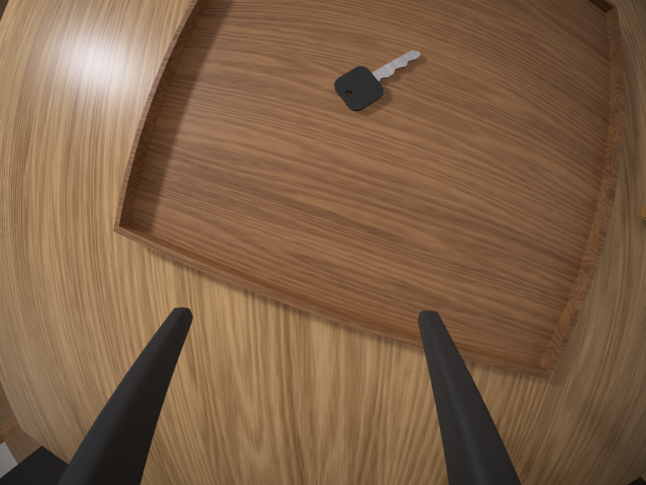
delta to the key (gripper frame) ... right 3.0 centimeters, up 6.8 centimeters, forward 10.3 centimeters
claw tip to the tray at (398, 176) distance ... 9.6 centimeters
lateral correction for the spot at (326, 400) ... right 0.9 centimeters
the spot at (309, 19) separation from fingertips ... 16.8 centimeters
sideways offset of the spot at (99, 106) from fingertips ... left 17.0 centimeters
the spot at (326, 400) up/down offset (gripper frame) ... down 10.9 centimeters
